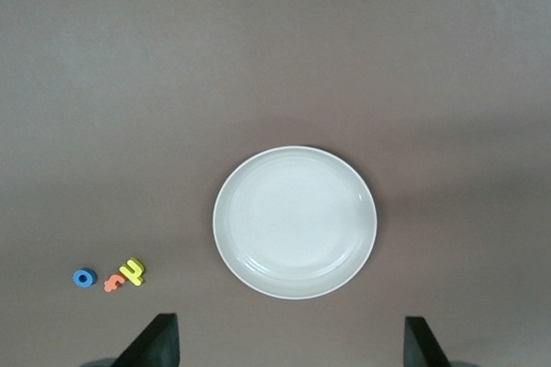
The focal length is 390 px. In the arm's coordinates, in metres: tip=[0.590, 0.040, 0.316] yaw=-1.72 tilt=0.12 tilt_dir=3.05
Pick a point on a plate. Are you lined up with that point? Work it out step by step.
Plate: pixel (296, 215)
Spot straight below the gripper: (306, 173)
Error right in the image ≈ -0.014 m
Error up in the image ≈ -0.054 m
Image right, in the arm's axes = (cos(yaw), sin(yaw)) = (cos(-1.72), sin(-1.72)) = (-0.149, -0.989)
Image up, in the arm's axes = (-sin(yaw), cos(yaw)) = (0.989, -0.149)
Move = error right × image right + error up × image up = -0.014 × (-0.149, -0.989) + (-0.054) × (0.989, -0.149) = (-0.051, 0.022) m
Goal = tip + move = (0.590, 0.040) + (-0.051, 0.022) = (0.539, 0.062) m
Distance to move = √((-0.051)² + 0.022²) = 0.056 m
Lined up (within 0.02 m)? 0.056 ≥ 0.02, so no
